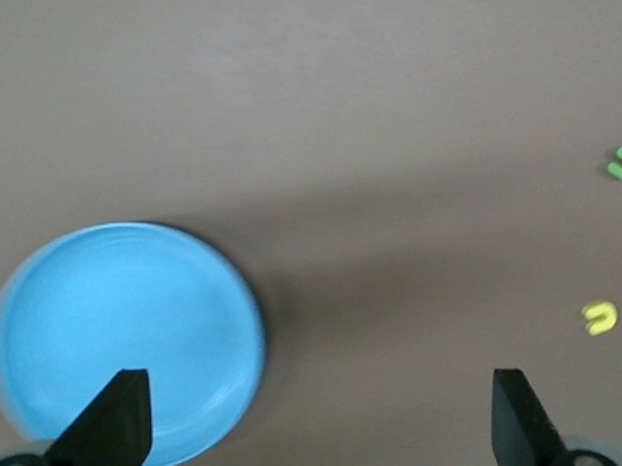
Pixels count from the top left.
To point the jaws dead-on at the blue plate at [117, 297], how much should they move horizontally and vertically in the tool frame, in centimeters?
18.0 to the left / 6.9 down
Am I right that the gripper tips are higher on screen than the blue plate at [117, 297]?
no
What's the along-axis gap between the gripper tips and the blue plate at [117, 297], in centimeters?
28.4
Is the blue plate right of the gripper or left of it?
left
